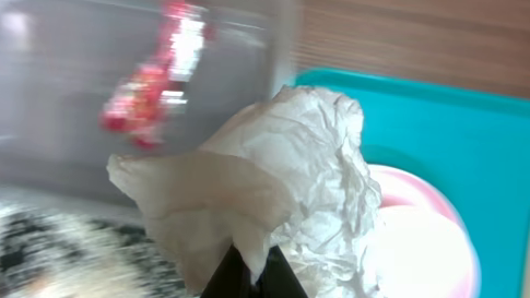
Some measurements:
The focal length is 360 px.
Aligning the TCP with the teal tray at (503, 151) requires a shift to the right.
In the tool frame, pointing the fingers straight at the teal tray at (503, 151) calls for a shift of 24.2 centimetres to the right and 9.6 centimetres down.
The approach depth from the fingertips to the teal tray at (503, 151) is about 23.1 centimetres.
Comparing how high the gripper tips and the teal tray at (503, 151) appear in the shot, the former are lower.
